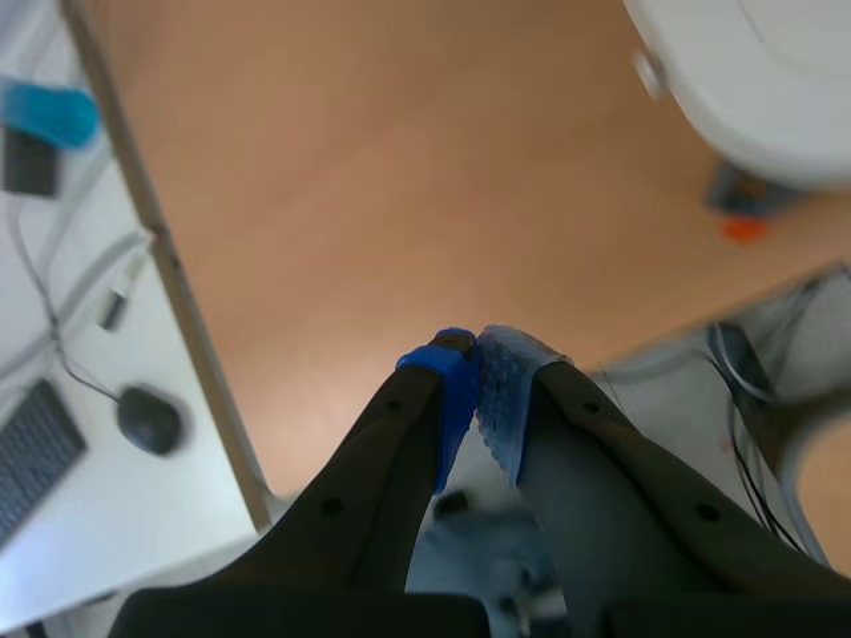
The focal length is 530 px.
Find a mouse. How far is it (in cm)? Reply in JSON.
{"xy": [149, 419], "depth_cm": 55.7}
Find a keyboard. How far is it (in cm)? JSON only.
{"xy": [43, 441], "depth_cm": 65.7}
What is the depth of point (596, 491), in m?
0.079
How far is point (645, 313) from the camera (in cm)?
37.8
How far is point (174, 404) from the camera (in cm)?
57.1
